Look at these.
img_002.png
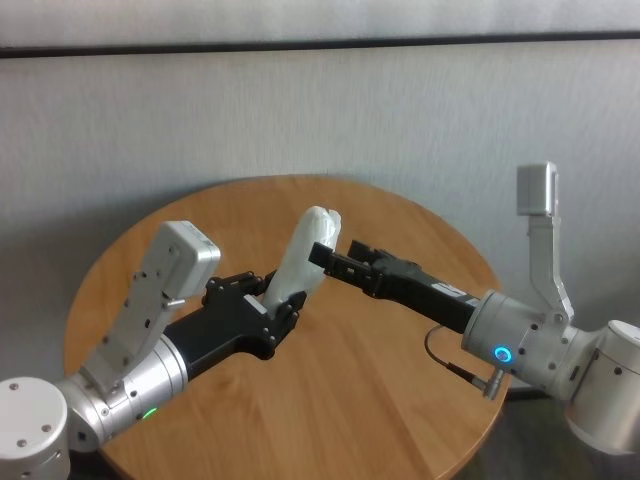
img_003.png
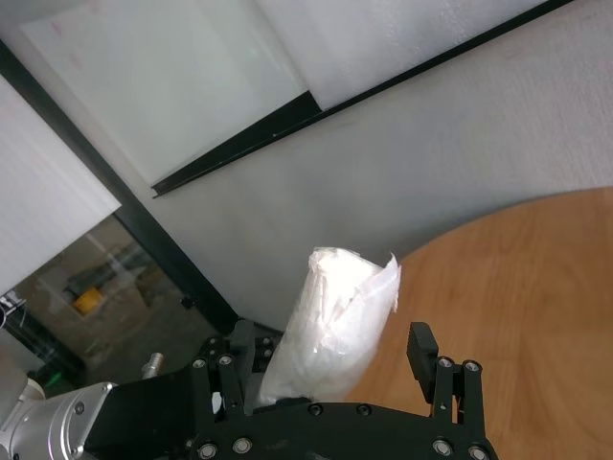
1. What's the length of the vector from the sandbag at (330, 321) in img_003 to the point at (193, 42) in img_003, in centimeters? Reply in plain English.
Measured in 3D, the distance from the sandbag at (330, 321) in img_003 to the point at (193, 42) in img_003 is 83.9 centimeters.
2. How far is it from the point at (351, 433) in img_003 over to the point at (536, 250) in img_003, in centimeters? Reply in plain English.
The point at (351, 433) in img_003 and the point at (536, 250) in img_003 are 45.4 centimeters apart.
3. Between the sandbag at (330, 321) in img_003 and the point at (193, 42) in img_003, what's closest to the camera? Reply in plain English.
Of the sandbag at (330, 321) in img_003 and the point at (193, 42) in img_003, the lower depth value goes to the sandbag at (330, 321) in img_003.
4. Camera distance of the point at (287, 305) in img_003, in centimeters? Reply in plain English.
The point at (287, 305) in img_003 has a depth from the camera of 167.1 centimeters.
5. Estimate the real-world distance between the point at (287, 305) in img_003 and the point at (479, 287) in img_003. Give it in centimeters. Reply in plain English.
The point at (287, 305) in img_003 and the point at (479, 287) in img_003 sit about 125.8 centimeters from each other.
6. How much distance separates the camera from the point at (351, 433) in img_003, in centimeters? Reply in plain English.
From the lens, the point at (351, 433) in img_003 is about 10.7 centimeters away.
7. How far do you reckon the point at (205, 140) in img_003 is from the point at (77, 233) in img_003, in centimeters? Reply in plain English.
The point at (77, 233) in img_003 lies at a distance from the point at (205, 140) in img_003 of about 122.3 centimeters.
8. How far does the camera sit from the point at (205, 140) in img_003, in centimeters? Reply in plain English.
Looking through the camera, the point at (205, 140) in img_003 is about 109.4 centimeters away.
